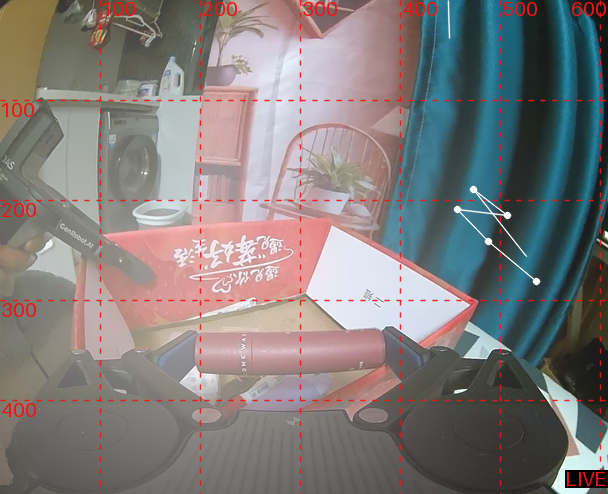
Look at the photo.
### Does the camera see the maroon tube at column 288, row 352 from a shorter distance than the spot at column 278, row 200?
yep

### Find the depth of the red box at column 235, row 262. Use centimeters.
34.4

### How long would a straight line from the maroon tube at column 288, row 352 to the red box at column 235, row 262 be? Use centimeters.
23.6

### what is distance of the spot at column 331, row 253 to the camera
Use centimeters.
40.2

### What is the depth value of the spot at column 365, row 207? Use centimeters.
111.7

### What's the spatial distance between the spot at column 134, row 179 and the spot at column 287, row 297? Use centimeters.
189.9

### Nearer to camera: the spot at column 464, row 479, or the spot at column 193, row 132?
spot at column 464, row 479

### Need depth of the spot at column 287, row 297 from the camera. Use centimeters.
42.3

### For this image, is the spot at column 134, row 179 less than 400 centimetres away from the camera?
yep

